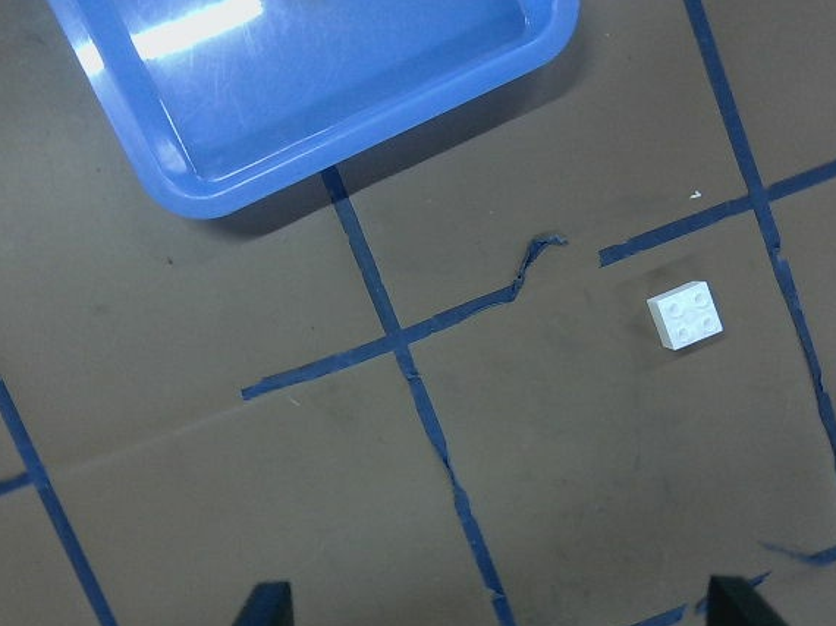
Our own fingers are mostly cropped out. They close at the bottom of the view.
Gripper needs to face the block located at <685, 314>. What's the shift across and up/down, in centimeters? Return JSON. Positive means right and up.
=> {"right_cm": 12.9, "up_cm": 5.2}
How far does the camera sit from the block located at <685, 314>, in centimeters? Return JSON.
=> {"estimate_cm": 40.3}
